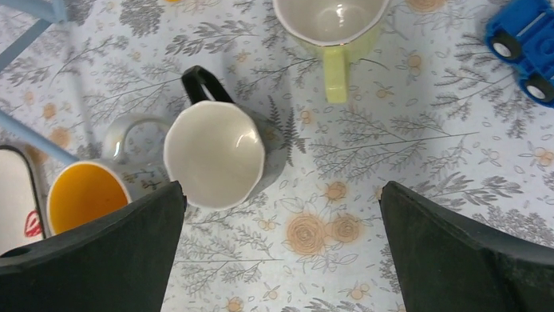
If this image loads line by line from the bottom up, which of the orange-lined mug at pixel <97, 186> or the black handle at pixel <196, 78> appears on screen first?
the orange-lined mug
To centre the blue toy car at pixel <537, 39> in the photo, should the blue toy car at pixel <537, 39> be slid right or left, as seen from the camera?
left
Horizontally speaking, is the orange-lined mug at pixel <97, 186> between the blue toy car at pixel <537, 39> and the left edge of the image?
yes
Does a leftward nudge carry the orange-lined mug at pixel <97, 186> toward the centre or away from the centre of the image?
away from the centre
